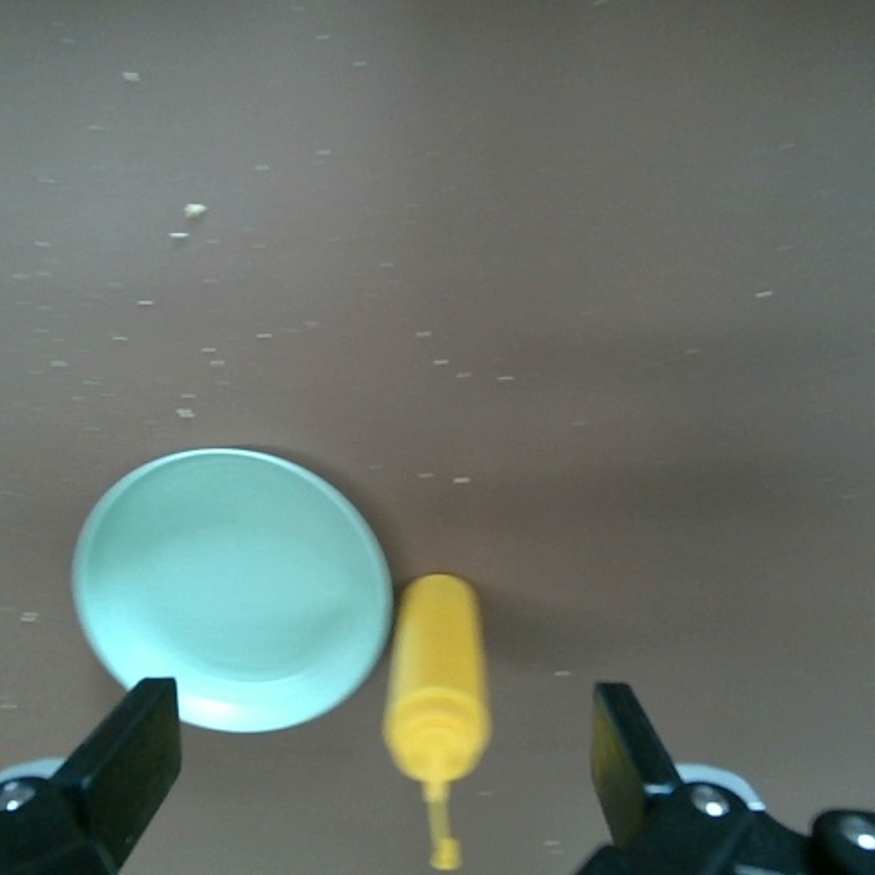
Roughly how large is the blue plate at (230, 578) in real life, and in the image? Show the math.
Physical span: about 20.1 cm
Edges: (73, 589), (391, 589)
Span in pixels = 391 - 73 = 318 px
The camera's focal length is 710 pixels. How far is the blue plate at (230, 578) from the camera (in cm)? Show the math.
Distance from the camera = focal length * physical span / span in pixels = 710 * 20.1 / 318 = 44.9 cm
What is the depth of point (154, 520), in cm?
45.2
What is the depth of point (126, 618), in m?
0.47
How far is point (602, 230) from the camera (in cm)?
41.5
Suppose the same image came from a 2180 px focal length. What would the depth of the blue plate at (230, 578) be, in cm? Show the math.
Distance from the camera = focal length * physical span / span in pixels = 2180 * 20.1 / 318 = 137.8 cm
